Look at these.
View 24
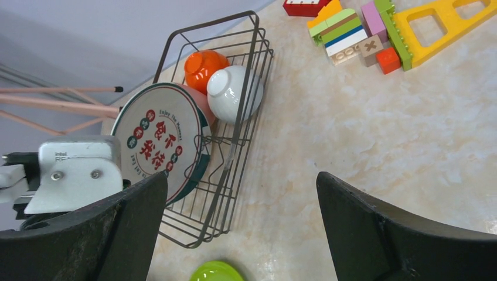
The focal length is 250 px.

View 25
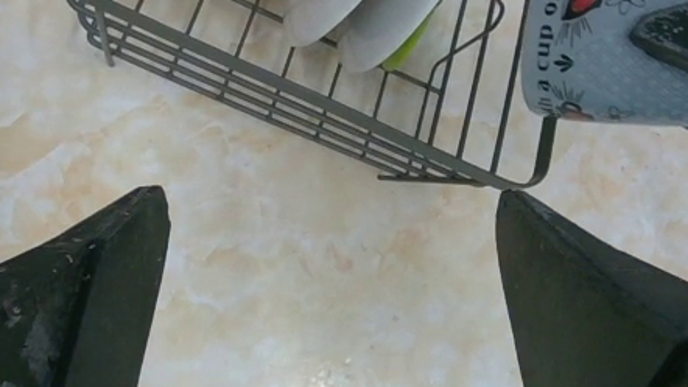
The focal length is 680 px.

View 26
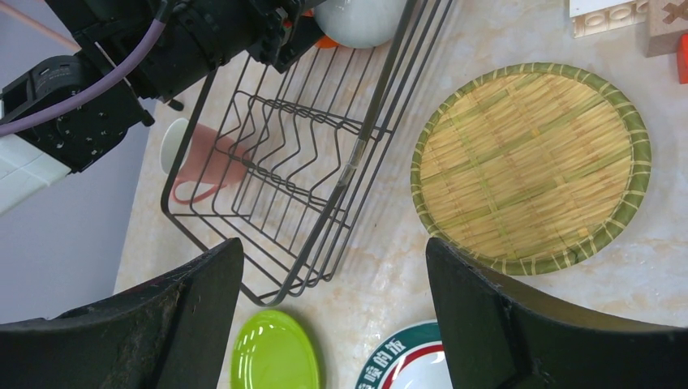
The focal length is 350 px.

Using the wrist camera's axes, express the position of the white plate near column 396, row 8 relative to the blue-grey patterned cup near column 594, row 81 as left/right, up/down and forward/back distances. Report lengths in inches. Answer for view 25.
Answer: left 2.8 inches; up 1.4 inches; forward 1.9 inches
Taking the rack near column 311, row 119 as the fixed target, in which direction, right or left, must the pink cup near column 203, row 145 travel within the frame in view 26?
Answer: right
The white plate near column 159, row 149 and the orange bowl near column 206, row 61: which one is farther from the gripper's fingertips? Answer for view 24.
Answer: the orange bowl
